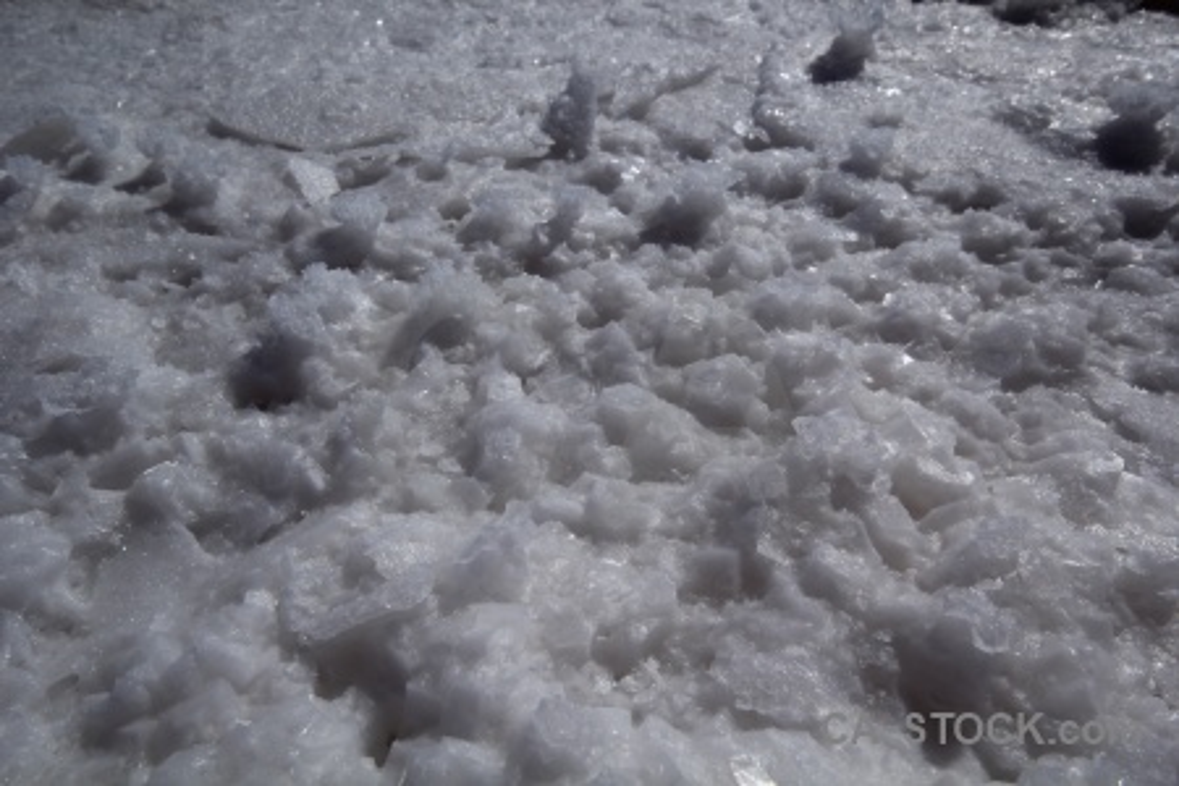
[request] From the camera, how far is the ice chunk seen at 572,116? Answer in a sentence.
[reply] Along the camera's viewing axis, the ice chunk seen at 572,116 is 99 centimeters out.
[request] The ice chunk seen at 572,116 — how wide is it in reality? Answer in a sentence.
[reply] The span of the ice chunk seen at 572,116 from edge to edge is 3 centimeters.
